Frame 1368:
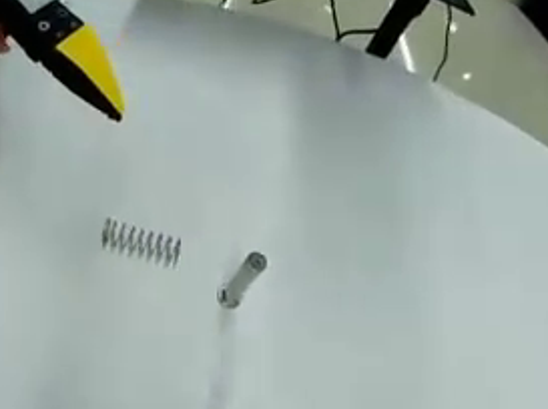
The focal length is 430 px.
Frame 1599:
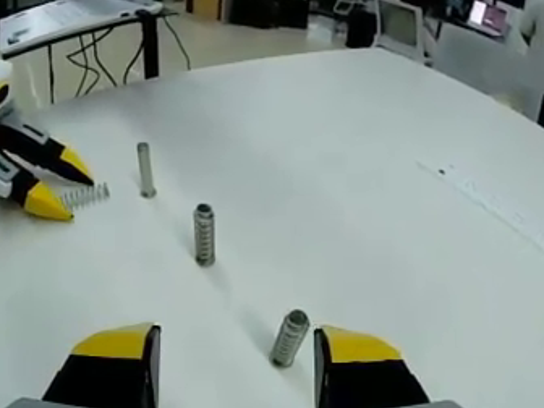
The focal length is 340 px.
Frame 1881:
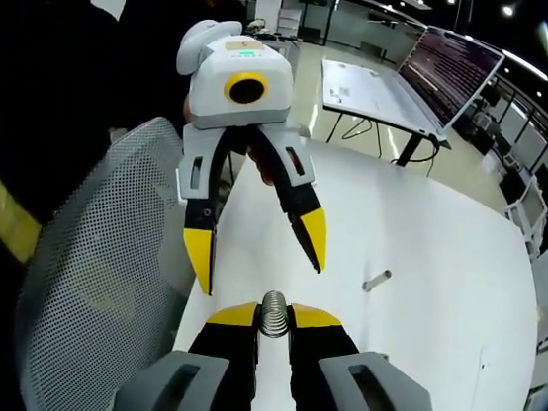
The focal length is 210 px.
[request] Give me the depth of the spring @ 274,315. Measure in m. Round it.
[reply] The depth at the spring @ 274,315 is 0.10 meters.
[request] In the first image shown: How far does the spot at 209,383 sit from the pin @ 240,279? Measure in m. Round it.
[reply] The real-world distance between the pin @ 240,279 and the spot at 209,383 is approximately 0.07 meters.
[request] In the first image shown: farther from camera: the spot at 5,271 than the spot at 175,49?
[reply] No.
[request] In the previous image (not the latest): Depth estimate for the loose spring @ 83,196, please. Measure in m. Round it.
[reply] Relative to the camera, the loose spring @ 83,196 sits at a depth of 0.32 meters.
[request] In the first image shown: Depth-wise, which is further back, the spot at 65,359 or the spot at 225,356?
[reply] Of the spot at 65,359 and the spot at 225,356, the more distant from the viewpoint is the spot at 225,356.
